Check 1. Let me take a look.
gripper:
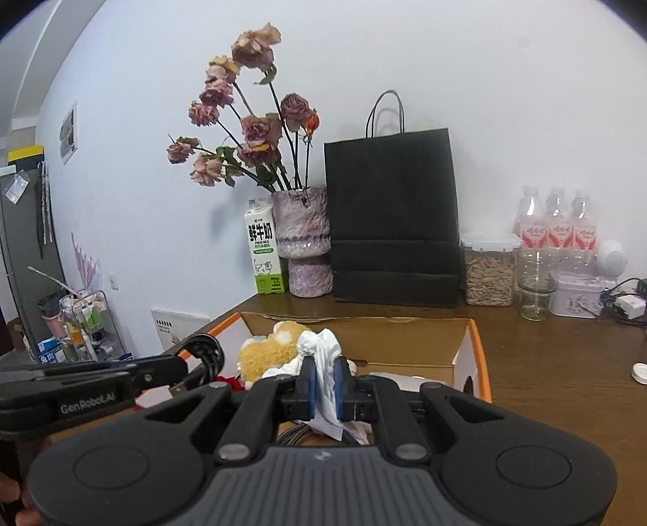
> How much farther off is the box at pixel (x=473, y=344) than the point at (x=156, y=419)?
Approx. 22.5 cm.
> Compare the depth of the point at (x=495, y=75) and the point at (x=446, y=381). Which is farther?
The point at (x=495, y=75).
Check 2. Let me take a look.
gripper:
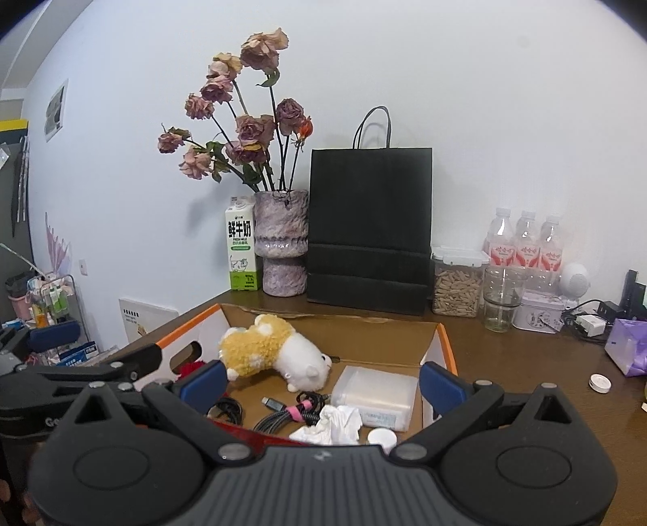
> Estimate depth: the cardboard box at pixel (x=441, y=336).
Approx. 35.2 cm.
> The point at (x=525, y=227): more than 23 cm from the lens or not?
Yes.
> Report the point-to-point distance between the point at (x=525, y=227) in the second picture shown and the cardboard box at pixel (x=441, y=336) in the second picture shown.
Approx. 40.1 cm.
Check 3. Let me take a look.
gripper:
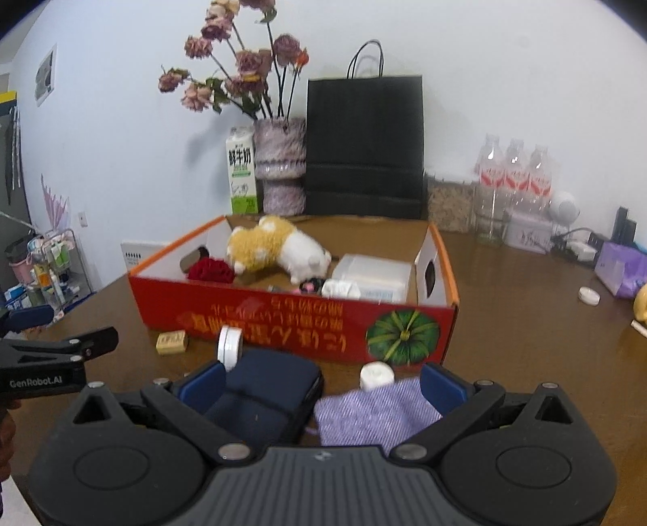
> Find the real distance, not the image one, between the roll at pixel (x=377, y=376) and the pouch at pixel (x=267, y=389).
Approx. 9.3 cm.
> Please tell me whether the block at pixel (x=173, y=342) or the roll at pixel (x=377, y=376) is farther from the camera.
The block.
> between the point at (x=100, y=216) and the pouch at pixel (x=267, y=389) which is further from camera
The point at (x=100, y=216).
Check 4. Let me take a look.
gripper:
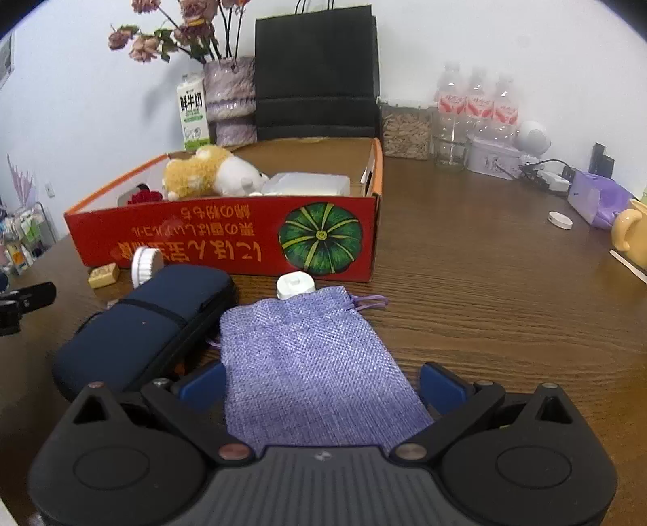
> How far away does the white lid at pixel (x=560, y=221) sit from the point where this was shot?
Approx. 32.1 cm.
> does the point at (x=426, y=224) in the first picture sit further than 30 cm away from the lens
Yes.
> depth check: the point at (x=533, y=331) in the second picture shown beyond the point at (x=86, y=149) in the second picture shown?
No.
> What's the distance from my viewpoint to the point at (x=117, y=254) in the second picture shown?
Approx. 108.3 cm.
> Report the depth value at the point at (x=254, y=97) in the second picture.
Approx. 68.0 cm.
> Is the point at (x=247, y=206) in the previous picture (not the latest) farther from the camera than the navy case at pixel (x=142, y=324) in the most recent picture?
Yes.
